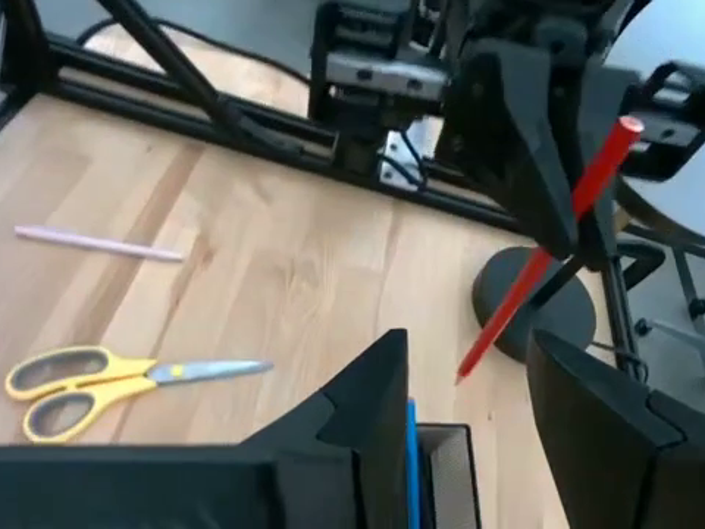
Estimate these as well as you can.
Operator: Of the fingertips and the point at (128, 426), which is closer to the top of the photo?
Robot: The fingertips
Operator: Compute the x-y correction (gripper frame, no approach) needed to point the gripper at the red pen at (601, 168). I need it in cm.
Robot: Right 4.6 cm, up 3.3 cm
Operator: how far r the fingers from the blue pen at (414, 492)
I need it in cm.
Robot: ~27.6 cm
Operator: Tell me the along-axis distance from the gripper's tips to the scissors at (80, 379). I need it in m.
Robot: ~0.225 m
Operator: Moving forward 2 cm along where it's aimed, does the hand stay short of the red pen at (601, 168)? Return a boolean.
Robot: True
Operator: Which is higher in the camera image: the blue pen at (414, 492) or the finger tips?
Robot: The finger tips
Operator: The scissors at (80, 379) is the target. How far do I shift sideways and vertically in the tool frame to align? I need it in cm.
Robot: Left 28.3 cm, down 16.2 cm
